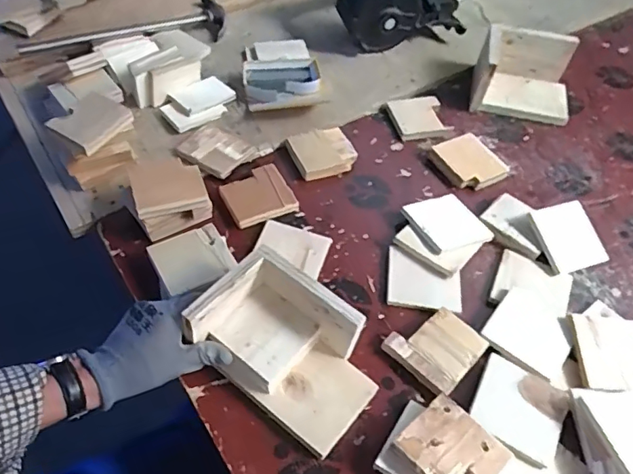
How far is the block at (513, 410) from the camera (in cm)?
56.3
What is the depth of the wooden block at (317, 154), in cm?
78.3
